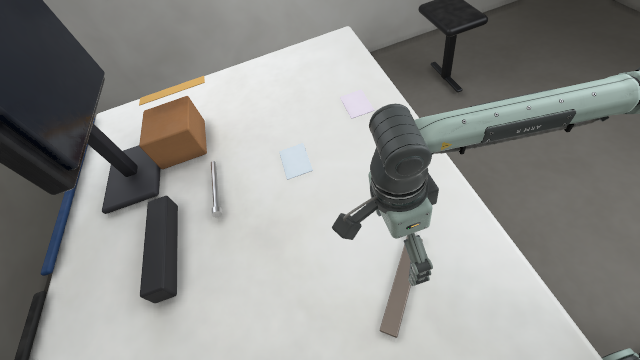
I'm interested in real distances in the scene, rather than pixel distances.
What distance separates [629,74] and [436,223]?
1.561 ft

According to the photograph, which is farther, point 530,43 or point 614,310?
point 530,43

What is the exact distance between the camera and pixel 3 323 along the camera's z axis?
151.2 centimetres

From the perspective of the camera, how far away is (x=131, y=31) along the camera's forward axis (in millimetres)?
1933

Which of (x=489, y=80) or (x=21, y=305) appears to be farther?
(x=489, y=80)

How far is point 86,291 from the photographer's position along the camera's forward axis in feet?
2.685

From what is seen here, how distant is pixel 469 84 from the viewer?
2.070 metres

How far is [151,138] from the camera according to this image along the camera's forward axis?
95.1 centimetres

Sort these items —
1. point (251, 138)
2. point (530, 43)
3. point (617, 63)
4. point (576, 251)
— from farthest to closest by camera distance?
1. point (530, 43)
2. point (617, 63)
3. point (576, 251)
4. point (251, 138)

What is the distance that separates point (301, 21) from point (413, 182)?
7.083 feet

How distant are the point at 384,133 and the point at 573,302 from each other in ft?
4.667

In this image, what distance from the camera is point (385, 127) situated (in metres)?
0.308

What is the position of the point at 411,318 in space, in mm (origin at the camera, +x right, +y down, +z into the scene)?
(183, 277, 629)

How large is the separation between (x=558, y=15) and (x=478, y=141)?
2814 millimetres

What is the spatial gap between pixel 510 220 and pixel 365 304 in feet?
3.767

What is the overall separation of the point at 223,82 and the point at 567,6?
2.648 meters

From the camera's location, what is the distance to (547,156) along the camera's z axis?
64.61 inches

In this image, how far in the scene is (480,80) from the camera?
207.2cm

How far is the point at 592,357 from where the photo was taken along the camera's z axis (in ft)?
1.764

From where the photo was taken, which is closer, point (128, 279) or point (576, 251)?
point (128, 279)

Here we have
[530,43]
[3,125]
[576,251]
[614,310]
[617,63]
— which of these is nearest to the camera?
[3,125]

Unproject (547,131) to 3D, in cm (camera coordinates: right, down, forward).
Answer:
(23.7, -5.1, 32.8)

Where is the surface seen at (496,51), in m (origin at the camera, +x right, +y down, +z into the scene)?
(1.242, -0.905, 2.210)
